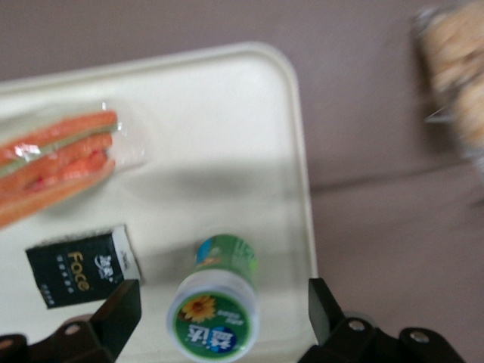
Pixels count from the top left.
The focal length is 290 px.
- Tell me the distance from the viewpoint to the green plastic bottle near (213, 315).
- 164 mm
